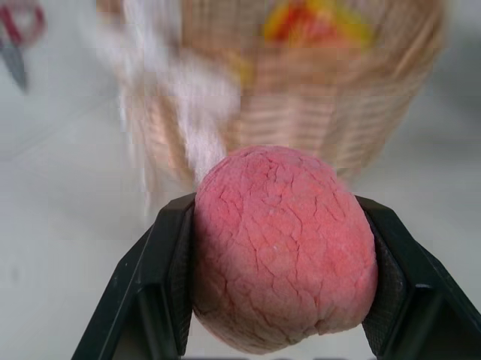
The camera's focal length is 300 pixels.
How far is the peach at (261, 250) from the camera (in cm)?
7.2
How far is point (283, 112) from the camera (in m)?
0.13
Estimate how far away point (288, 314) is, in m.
0.06
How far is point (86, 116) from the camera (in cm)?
26.2
